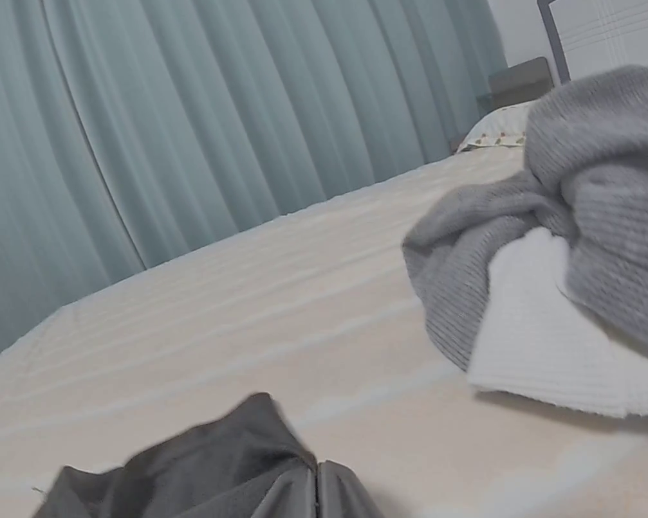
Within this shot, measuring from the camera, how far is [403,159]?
131.2 centimetres

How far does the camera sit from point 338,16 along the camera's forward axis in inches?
44.32

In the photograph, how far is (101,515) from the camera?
0.095 m

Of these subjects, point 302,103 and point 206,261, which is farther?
point 302,103

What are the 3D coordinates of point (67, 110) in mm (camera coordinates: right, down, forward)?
(-1033, -638, 1101)

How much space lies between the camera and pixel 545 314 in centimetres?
11.4

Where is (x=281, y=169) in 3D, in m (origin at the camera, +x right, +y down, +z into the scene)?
(-0.159, -0.339, 1.253)

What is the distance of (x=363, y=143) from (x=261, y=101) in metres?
0.416

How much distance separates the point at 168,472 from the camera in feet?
0.407

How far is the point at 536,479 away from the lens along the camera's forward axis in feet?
0.284

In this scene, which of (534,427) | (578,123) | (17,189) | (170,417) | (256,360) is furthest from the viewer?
(17,189)

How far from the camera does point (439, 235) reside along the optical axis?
0.218 meters

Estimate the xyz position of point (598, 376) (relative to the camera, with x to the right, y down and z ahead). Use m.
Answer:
(0.090, 0.036, 0.086)

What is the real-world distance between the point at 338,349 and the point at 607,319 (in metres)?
0.151

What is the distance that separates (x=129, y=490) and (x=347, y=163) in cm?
126.8

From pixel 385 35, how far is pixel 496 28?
0.519m

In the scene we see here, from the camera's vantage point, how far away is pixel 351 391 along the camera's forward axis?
164mm

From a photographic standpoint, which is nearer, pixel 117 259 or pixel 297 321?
pixel 297 321

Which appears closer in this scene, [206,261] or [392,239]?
[392,239]

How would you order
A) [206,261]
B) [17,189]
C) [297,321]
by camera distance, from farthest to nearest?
[17,189] > [206,261] > [297,321]

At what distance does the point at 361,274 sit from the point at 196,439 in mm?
213

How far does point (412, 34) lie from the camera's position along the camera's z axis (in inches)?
47.01

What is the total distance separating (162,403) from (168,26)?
1.374 m
